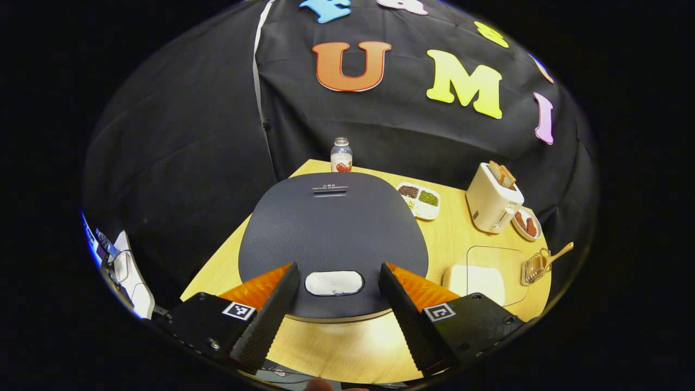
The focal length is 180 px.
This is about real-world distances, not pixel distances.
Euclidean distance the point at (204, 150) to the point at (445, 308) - 80.9 cm
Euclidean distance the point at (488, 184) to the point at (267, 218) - 50.4 cm
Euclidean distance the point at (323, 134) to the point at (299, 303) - 69.4 cm
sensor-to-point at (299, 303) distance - 12.2 cm
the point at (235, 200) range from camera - 73.0 cm
